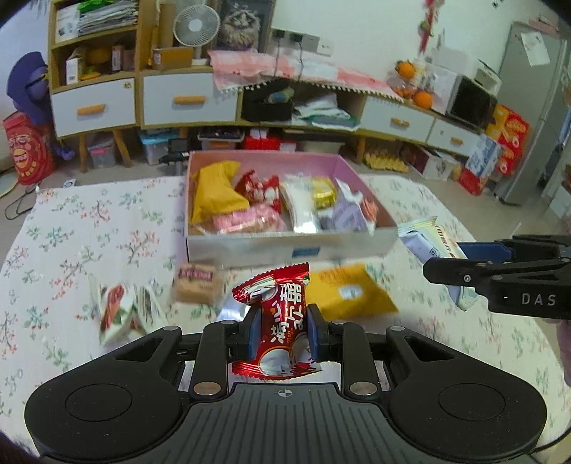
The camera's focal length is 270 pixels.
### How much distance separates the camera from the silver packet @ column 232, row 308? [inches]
9.0 in

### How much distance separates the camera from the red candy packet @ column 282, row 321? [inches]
5.2 in

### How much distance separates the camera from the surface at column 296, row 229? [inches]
12.3 in

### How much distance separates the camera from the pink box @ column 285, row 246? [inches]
10.8 in

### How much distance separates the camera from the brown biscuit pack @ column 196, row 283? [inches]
9.4 in

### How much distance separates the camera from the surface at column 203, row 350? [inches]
3.1 in

